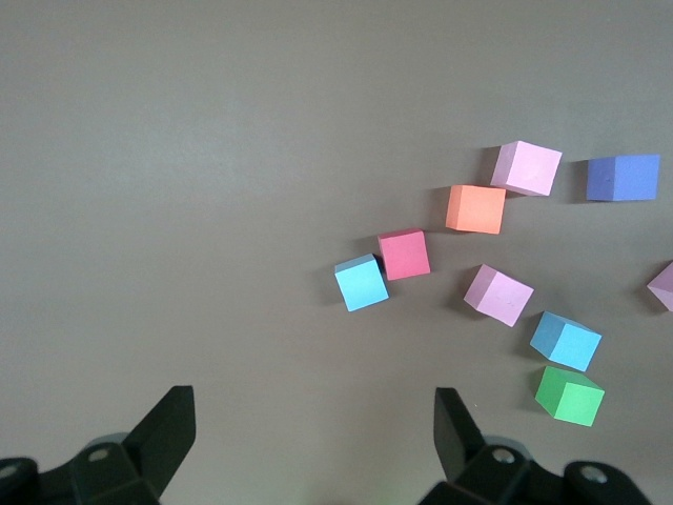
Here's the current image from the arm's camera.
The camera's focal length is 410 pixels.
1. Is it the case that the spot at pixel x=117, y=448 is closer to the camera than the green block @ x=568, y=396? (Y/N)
Y.
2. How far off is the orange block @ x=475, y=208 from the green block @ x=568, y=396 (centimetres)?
31.5 cm.
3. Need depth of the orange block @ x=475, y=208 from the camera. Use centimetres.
55.7 cm.
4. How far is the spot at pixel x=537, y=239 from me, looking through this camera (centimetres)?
62.6 cm.
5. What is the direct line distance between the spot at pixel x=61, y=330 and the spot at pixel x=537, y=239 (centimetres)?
75.9 cm.
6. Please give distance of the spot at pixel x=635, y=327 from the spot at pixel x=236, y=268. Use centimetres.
64.4 cm.
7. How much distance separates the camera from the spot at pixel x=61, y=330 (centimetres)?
63.7 cm.
